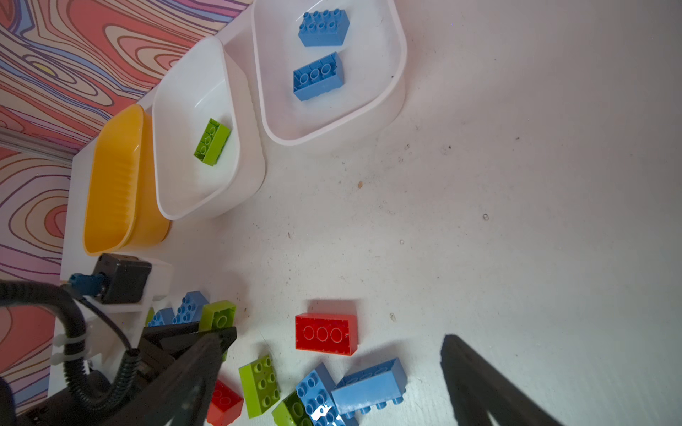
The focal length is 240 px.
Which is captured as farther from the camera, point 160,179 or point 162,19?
point 162,19

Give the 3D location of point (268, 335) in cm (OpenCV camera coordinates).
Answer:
(-7.5, 14.5, 29.9)

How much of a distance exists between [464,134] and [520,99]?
0.173 feet

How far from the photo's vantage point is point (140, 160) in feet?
1.26

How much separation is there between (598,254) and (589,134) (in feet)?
0.30

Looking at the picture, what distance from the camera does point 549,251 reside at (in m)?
0.20

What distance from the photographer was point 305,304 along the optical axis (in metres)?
0.28

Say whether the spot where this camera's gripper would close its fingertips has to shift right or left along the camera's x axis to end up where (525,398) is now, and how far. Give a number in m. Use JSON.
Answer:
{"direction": "right", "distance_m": 0.052}

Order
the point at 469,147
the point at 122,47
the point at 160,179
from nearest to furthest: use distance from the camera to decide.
the point at 469,147 → the point at 160,179 → the point at 122,47

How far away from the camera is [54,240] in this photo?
0.65m

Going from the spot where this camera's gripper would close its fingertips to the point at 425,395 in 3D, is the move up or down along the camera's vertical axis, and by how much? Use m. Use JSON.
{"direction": "down", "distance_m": 0.105}

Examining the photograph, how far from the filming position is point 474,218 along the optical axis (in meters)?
0.22

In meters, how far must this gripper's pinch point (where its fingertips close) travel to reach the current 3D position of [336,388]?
0.17

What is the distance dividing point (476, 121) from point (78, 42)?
2.359 feet

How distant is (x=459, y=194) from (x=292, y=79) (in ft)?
0.88

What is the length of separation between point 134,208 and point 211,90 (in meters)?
0.22

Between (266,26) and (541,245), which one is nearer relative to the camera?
(541,245)

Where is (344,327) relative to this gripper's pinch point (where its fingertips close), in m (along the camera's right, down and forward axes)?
(0.017, 0.058, 0.143)

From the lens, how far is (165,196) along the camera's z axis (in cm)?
34.9

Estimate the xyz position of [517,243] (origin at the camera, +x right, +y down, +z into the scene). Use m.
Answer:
(0.162, 0.026, 0.204)

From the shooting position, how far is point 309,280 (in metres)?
0.29

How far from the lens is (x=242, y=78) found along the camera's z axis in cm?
36.4

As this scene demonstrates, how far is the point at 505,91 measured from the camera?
22.8 cm

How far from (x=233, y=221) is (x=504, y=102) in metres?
0.36

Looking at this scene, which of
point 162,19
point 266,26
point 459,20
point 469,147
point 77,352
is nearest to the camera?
point 77,352

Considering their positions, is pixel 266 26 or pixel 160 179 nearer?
pixel 266 26

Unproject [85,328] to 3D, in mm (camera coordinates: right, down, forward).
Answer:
(-172, 78, 168)
